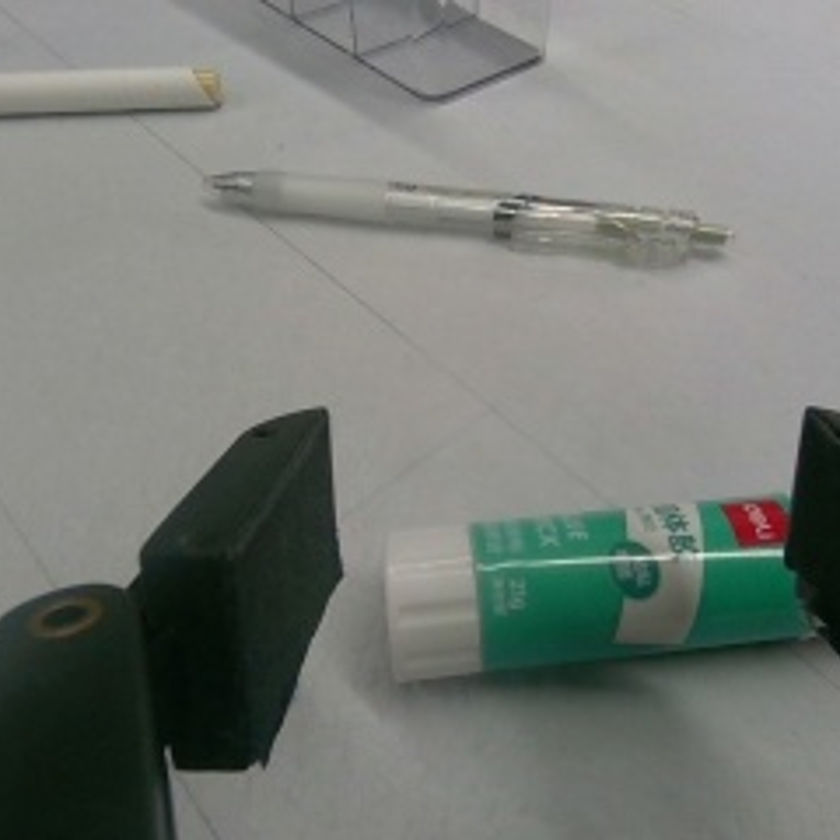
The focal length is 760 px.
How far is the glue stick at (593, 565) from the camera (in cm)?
12.3
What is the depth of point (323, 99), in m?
0.262
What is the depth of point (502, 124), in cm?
25.4
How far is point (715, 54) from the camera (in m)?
0.292
